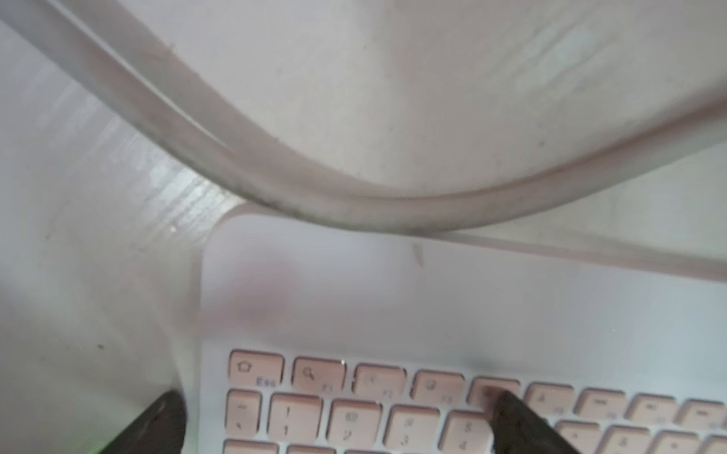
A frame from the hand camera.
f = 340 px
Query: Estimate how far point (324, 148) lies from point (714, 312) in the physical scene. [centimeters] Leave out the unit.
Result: 11.0
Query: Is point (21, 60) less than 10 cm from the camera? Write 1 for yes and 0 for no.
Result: 1
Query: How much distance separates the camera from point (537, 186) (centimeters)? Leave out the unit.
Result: 8.2
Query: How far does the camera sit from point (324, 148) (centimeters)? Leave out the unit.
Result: 7.2
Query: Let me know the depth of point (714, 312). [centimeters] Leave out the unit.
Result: 9.8
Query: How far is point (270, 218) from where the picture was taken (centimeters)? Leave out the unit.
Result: 7.4
